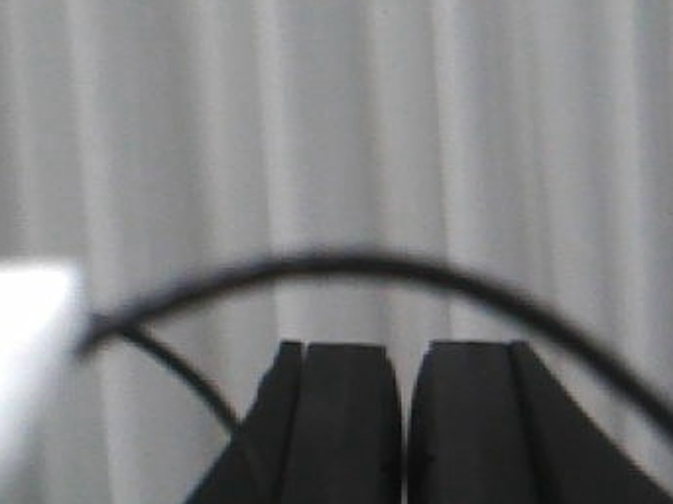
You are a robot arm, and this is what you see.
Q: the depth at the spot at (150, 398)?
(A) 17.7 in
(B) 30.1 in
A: B
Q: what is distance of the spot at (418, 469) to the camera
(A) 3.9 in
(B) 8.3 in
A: A
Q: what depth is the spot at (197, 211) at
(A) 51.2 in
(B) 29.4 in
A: B
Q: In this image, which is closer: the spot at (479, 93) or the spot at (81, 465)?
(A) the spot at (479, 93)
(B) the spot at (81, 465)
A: A
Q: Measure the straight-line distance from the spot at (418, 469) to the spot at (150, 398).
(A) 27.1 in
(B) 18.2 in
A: A
